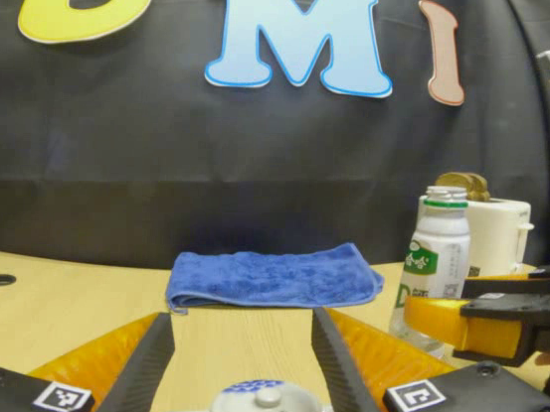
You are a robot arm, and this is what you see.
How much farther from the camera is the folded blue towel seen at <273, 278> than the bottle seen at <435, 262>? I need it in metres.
The folded blue towel seen at <273, 278> sits 0.28 meters further back.
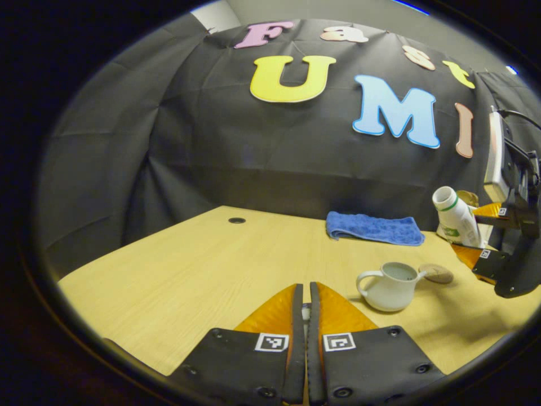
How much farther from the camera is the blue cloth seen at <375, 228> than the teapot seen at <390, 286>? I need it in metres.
The blue cloth seen at <375, 228> sits 0.32 meters further back.
